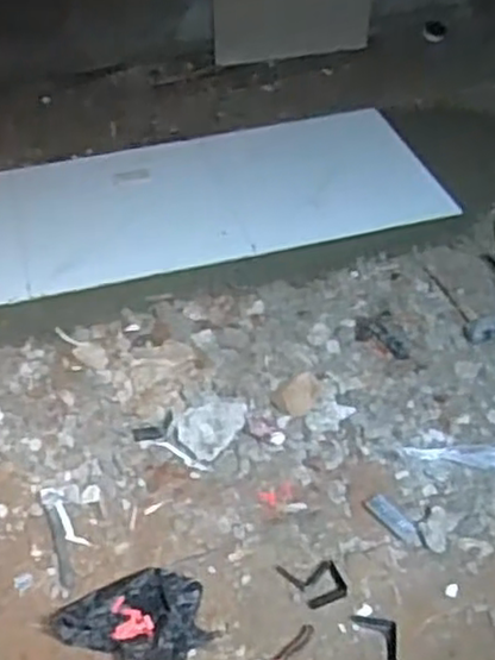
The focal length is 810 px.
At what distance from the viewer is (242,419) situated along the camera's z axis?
1762 millimetres

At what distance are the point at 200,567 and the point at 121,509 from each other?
0.208 metres

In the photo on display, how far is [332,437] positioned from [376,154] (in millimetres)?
941

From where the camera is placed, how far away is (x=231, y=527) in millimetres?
1584

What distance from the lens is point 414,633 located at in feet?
4.755

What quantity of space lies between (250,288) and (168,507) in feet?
2.067

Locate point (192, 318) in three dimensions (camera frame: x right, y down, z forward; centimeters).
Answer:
(-13.4, -2.9, 194.6)

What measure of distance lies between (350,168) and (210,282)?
0.555 metres

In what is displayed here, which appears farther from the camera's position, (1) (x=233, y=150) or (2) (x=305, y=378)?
(1) (x=233, y=150)

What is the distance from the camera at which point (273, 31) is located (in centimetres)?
256.5

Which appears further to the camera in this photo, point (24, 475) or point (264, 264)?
point (264, 264)

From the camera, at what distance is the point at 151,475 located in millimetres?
1671

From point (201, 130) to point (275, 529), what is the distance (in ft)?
4.507

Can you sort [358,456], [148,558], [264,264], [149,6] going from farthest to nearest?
1. [149,6]
2. [264,264]
3. [358,456]
4. [148,558]

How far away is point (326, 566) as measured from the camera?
1.527m

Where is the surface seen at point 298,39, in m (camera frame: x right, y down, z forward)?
(0.161, -0.931, 2.596)

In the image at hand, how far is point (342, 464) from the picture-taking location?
1689 mm

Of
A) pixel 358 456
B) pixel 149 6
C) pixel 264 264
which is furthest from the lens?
pixel 149 6

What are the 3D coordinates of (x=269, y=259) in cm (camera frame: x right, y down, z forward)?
(5.6, -18.1, 208.4)

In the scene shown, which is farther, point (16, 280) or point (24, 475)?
point (16, 280)

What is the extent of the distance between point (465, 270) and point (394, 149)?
456 millimetres

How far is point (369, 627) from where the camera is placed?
1.444 metres

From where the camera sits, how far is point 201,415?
5.770ft
